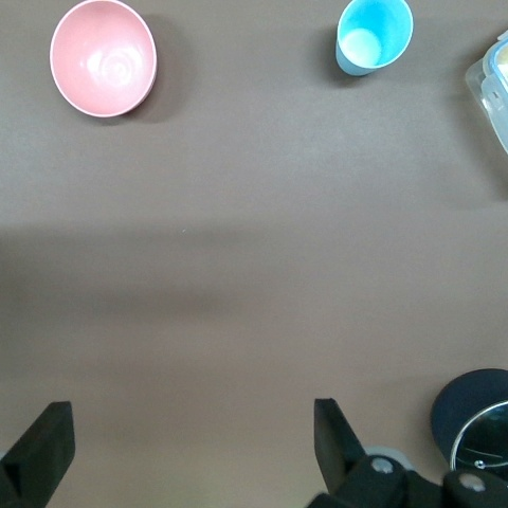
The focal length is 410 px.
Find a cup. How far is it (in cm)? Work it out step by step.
Position in the image: (374, 26)
Opposite edges: (337, 38), (410, 38)
Span in pixels = 410 - 337 = 73 px
Actual span ~ 8.6 cm
Depth = focal length * actual span / span in pixels = 410 * 8.6 / 73 = 48.3 cm
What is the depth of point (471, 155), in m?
0.510
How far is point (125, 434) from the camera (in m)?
0.654
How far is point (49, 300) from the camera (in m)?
0.622
